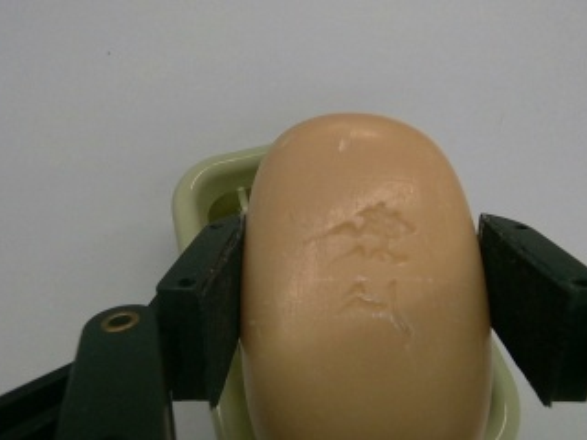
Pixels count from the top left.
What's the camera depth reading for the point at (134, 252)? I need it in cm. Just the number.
16.2
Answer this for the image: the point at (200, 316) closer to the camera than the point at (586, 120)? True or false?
True
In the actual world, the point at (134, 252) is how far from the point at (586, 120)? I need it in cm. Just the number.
23.6
